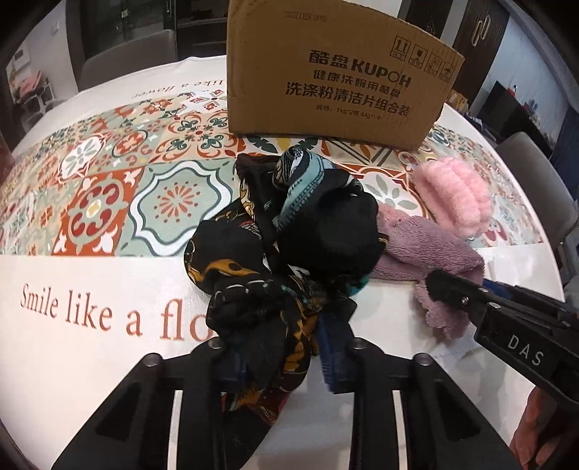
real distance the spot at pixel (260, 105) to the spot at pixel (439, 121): 43.5 centimetres
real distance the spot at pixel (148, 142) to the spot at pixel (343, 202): 23.2 centimetres
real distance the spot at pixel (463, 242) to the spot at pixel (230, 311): 16.7 centimetres
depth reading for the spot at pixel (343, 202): 8.6 centimetres
